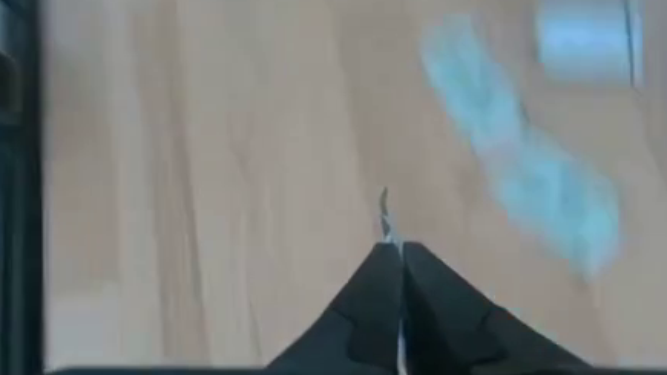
Q: What's the range from the camera to the spot at pixel 213,211, in cm?
A: 27.5
Q: If I'm looking through this camera, how far away is the spot at pixel 201,351, in cm?
A: 25.6
Q: Give me the range from the camera to the spot at pixel 603,81. Measure in cm.
A: 25.3
Q: Calculate the distance from the spot at pixel 603,81 to the spot at pixel 644,316. Measure in cm.
A: 11.7
Q: Please report the distance between the lens and the spot at pixel 112,175. Measure in cm.
A: 29.3
